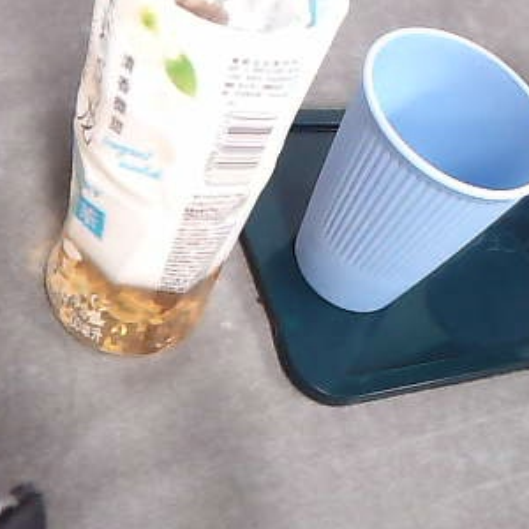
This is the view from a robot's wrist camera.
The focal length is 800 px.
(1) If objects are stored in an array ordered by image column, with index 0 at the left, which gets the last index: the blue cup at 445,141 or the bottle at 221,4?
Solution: the blue cup
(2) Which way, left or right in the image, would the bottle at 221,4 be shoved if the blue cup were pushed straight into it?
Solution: left
